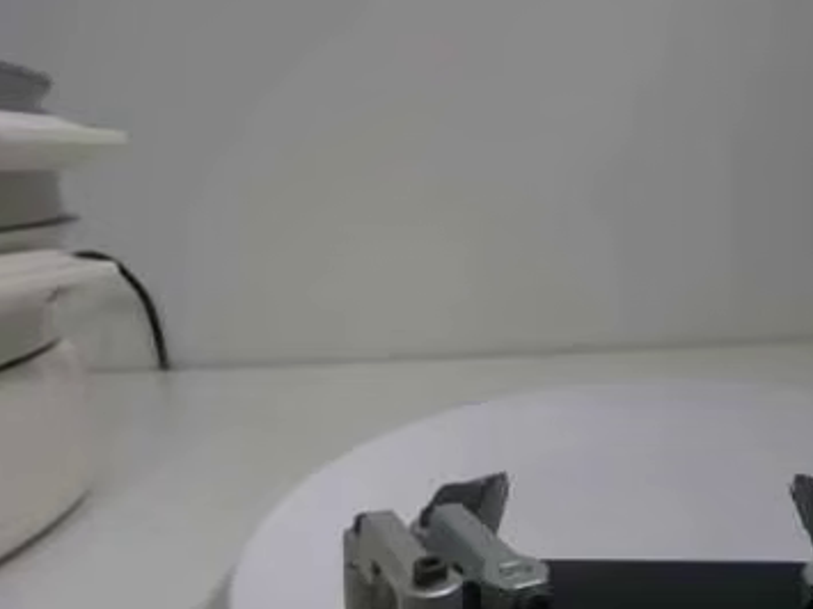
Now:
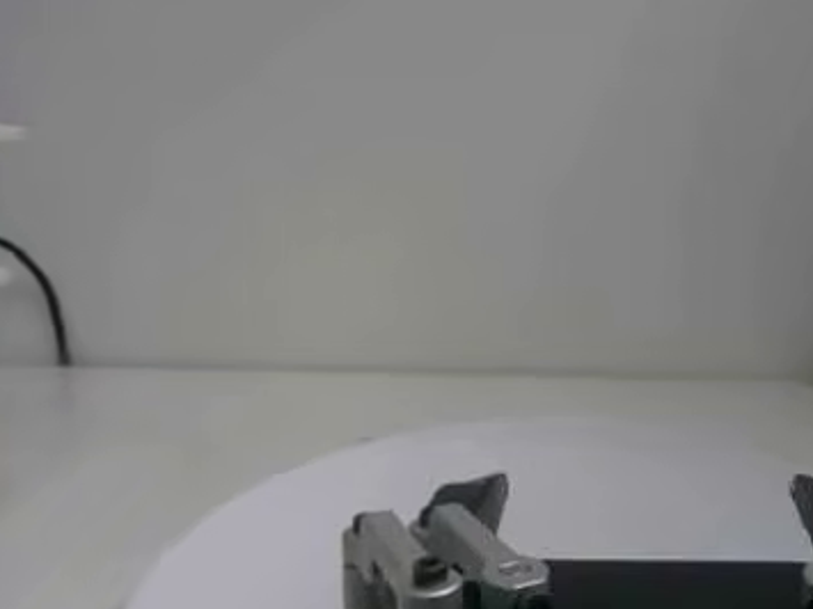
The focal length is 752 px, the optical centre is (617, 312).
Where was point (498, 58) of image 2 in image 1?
[543, 40]
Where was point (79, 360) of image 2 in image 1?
[176, 364]
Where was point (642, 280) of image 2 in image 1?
[701, 248]
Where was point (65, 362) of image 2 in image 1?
[164, 367]
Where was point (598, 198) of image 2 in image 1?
[652, 169]
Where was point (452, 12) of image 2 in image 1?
[496, 0]
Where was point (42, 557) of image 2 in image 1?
[160, 528]
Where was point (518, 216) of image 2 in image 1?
[575, 194]
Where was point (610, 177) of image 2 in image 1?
[662, 148]
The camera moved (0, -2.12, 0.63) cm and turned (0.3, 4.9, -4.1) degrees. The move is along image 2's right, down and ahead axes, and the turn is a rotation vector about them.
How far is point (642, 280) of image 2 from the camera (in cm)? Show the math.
Same point in image 1: (701, 248)
Lens distortion: small
Corrected for the turn = (701, 248) rotated by (-0.3, -4.9, 4.1) degrees = (641, 256)
Parallax in y = 256 − 280 = -24 px
Pixels from centre = 256 − 312 = -56 px
Depth = (focal length × move down − pixels from centre × move ahead) ÷ parallax = (752 × (-2.12) − (-56) × 0.63) ÷ (-24) = (-1594.24 − (-35.28)) ÷ (-24) = -1558.96 ÷ (-24) = 65.0 cm
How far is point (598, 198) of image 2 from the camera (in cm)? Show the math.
Same point in image 1: (652, 169)
Lens distortion: small
Corrected for the turn = (652, 169) rotated by (-0.3, -4.9, 4.1) degrees = (598, 174)
Parallax in y = 174 − 198 = -24 px
Pixels from centre = 174 − 312 = -138 px
Depth = (focal length × move down − pixels from centre × move ahead) ÷ parallax = (752 × (-2.12) − (-138) × 0.63) ÷ (-24) = (-1594.24 − (-86.94)) ÷ (-24) = -1507.3 ÷ (-24) = 62.8 cm
